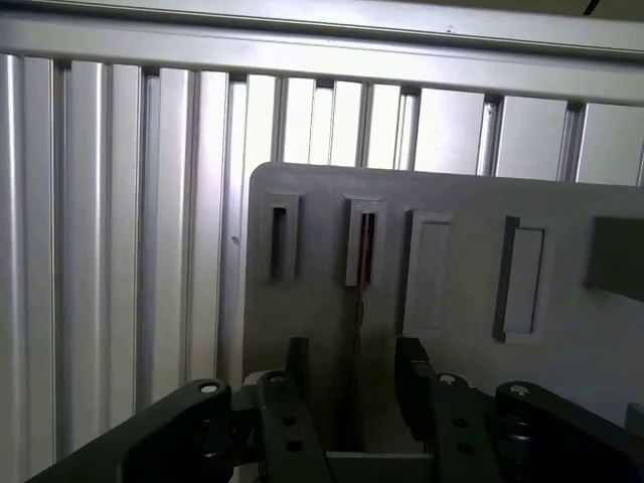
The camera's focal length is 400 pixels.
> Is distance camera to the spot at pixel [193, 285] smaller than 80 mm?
nope
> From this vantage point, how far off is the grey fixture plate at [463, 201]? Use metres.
0.180 m
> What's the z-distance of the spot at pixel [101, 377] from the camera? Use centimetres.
19.5 cm
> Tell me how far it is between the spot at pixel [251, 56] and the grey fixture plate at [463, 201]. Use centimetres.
11.6 cm
